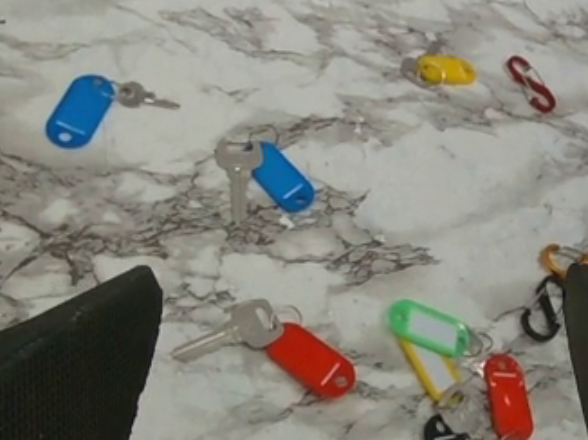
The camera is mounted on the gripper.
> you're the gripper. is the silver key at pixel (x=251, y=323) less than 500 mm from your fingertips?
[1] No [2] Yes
2
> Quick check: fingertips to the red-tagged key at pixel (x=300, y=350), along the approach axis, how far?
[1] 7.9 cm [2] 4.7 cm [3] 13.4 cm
1
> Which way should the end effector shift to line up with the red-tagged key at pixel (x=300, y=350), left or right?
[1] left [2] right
1
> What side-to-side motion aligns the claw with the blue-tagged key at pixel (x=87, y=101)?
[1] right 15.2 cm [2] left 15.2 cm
2
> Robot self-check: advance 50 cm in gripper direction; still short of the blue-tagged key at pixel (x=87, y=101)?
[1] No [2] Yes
1
